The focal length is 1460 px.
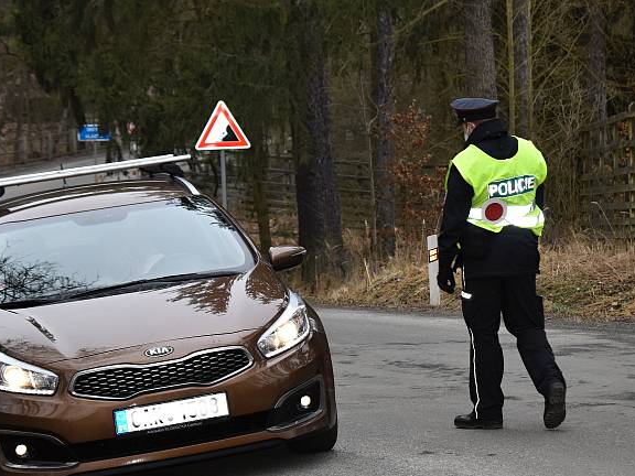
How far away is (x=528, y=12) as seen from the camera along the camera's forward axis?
22.3m

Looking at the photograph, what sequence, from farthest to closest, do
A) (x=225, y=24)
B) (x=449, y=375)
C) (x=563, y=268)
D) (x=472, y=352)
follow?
(x=225, y=24)
(x=563, y=268)
(x=449, y=375)
(x=472, y=352)

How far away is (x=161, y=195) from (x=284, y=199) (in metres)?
33.3

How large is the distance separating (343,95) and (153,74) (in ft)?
32.4

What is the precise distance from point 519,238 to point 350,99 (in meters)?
26.7

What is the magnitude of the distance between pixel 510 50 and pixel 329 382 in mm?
15839

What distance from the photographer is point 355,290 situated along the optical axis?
68.6ft

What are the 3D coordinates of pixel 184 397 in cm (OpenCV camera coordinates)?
(-62, 74, 683)

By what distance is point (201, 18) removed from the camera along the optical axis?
24.5 metres

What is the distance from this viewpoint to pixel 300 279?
25434 mm

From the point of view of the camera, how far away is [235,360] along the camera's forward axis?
6.97m

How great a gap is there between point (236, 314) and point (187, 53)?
1723 cm

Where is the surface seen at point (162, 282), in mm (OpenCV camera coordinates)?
(-823, 237, 7787)

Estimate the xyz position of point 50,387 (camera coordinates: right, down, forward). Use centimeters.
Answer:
(-124, 69, 680)

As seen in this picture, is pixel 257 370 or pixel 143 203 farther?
pixel 143 203

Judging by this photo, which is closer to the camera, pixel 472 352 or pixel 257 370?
pixel 257 370

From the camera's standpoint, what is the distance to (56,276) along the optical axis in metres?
7.92

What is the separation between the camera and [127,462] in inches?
270

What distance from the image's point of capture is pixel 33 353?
693cm

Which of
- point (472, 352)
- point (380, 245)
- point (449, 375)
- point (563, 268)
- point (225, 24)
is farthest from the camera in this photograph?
point (380, 245)

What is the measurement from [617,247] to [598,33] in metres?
11.0

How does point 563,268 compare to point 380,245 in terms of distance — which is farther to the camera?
point 380,245

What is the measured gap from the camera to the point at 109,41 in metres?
25.6
